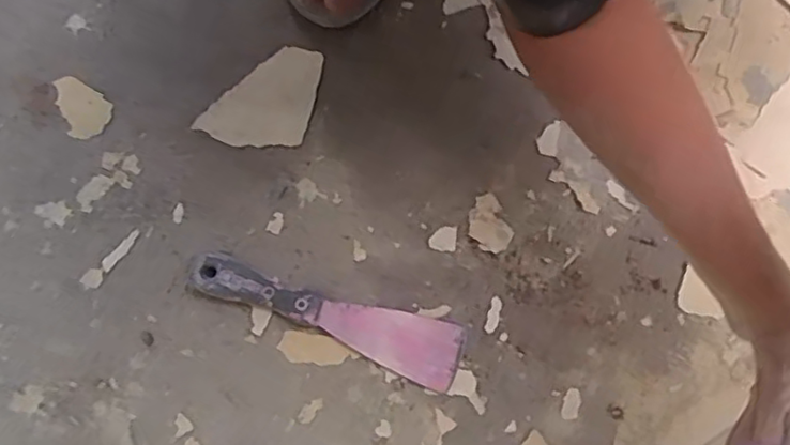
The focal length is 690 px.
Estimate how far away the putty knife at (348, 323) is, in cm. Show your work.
Edges: (191, 272), (459, 362)
True span across the view ≈ 20.4 cm
Apparent span = √((459 − 191)² + (362 − 272)²) = 283 px
Depth = focal length × true span ÷ apparent span = 690 × 20.4 ÷ 283 = 49.7 cm
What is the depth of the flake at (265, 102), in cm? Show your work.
Edges: (191, 124), (308, 124)
True span across the view ≈ 9.2 cm
Apparent span = 308 − 191 = 117 px
Depth = focal length × true span ÷ apparent span = 690 × 9.2 ÷ 117 = 54.3 cm
